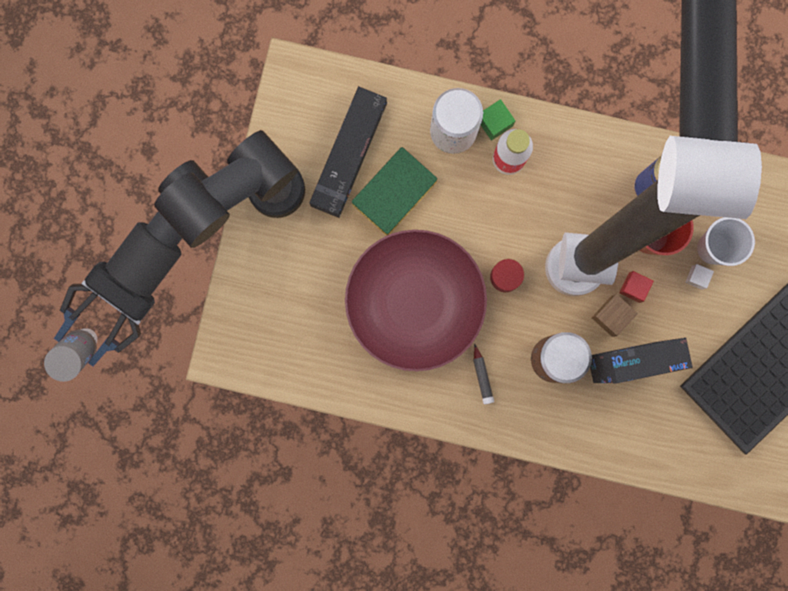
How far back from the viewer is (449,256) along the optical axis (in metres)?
1.63

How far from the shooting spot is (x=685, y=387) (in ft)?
5.34

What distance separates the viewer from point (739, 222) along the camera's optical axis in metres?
1.58

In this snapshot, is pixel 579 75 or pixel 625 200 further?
pixel 579 75

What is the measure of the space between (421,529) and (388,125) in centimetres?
114.9

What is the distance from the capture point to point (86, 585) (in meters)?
2.53

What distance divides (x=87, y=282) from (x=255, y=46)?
1.23 metres

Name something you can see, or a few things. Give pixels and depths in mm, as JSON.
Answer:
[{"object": "box", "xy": [641, 361], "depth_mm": 1471}, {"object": "can", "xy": [561, 358], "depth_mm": 1523}]

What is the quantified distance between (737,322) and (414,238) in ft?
1.54

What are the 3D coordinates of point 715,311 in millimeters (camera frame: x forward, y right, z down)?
(1650, 451, 22)

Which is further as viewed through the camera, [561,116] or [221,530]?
[221,530]

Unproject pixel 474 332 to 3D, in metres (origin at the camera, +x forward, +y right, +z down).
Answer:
(1.605, 0.111, 0.051)

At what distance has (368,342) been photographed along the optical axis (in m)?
1.61

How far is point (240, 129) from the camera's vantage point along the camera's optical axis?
2601mm

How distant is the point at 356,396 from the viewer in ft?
5.38

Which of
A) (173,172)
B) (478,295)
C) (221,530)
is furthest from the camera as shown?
(221,530)

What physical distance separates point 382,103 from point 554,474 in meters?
1.18

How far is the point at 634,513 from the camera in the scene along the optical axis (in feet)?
8.34
